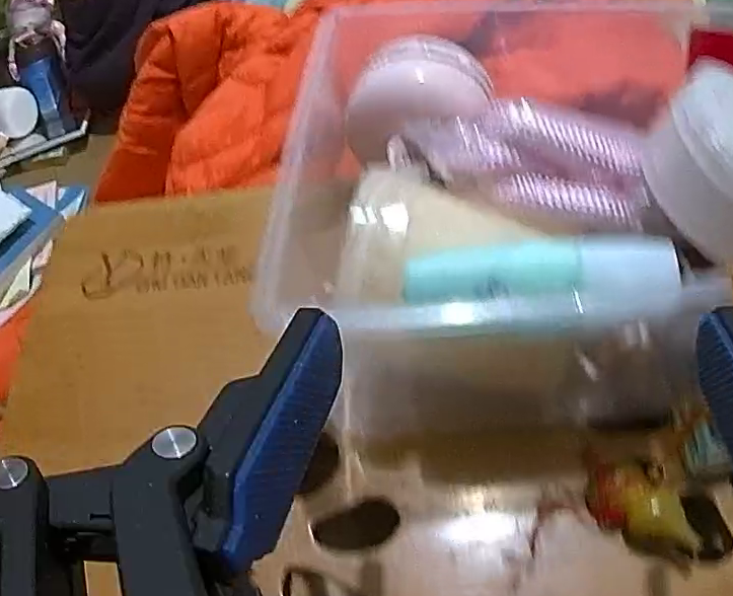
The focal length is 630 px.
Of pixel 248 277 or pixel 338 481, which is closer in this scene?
pixel 338 481

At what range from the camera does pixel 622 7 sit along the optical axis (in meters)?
0.223

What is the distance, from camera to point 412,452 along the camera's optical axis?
7.82 inches

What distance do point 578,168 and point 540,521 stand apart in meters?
0.107

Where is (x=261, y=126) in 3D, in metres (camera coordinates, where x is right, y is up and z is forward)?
(-0.062, 0.094, 0.344)

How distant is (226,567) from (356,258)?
0.340ft

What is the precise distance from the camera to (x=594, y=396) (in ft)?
0.589

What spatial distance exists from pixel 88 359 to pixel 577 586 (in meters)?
0.194

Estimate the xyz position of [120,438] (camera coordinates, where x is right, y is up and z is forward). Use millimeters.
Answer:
(-92, -55, 215)

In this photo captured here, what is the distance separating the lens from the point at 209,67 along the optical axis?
0.439 m

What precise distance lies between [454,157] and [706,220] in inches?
2.91

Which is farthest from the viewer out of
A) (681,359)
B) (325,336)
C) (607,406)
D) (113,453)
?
(113,453)

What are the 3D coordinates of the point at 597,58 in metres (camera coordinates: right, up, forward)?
(0.098, 0.103, 0.240)

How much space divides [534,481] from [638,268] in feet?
0.260

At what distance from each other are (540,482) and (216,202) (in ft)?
0.617

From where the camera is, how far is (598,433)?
192 mm

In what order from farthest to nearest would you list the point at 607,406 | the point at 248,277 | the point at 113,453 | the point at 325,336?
the point at 248,277, the point at 113,453, the point at 607,406, the point at 325,336

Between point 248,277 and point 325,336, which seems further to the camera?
point 248,277

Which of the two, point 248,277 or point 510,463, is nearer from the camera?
point 510,463

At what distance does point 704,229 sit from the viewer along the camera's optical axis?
0.143m

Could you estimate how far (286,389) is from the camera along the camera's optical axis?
0.098m

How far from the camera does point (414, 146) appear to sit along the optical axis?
185 mm

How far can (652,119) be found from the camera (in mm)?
260
